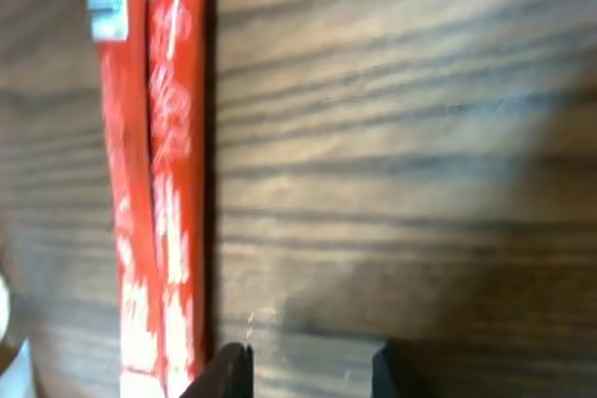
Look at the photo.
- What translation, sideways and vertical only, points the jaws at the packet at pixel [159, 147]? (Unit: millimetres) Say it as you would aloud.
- thirty-five millimetres to the left and thirty-five millimetres up
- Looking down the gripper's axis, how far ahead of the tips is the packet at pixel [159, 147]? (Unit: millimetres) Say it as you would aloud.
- thirty millimetres
